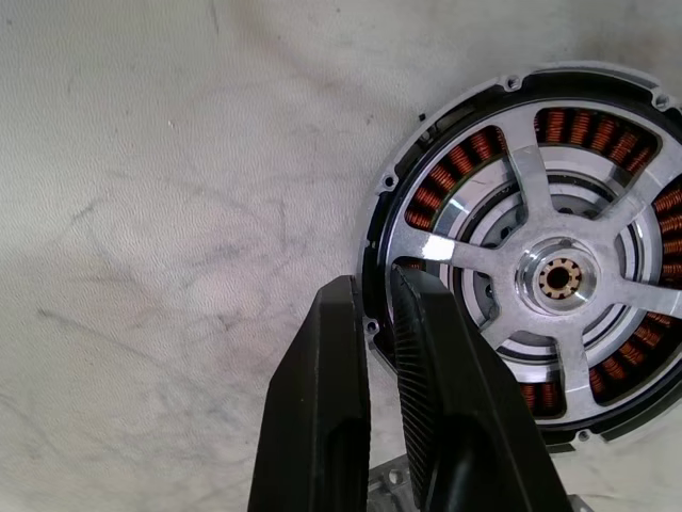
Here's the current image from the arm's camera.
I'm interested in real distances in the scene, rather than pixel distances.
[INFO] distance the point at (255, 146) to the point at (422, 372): 85 mm
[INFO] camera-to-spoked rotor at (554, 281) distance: 108 mm
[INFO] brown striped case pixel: No brown striped case visible
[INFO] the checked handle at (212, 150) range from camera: No checked handle in this image
